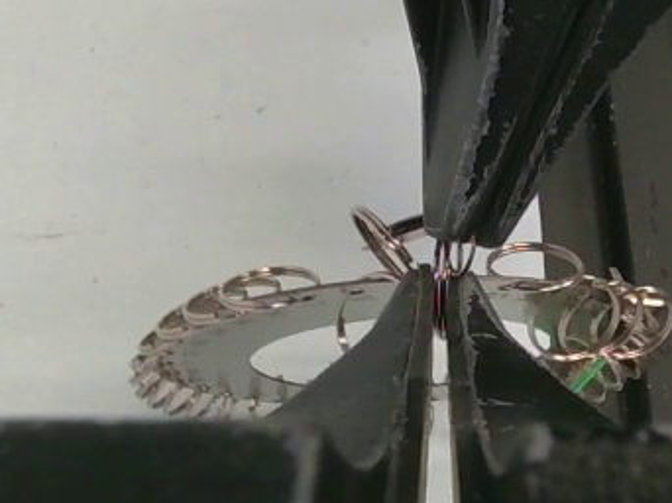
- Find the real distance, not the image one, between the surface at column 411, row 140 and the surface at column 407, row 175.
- 19 mm
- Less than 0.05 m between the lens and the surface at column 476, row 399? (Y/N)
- N
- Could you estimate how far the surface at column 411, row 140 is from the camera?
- 375 mm
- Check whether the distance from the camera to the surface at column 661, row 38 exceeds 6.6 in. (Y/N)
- Y
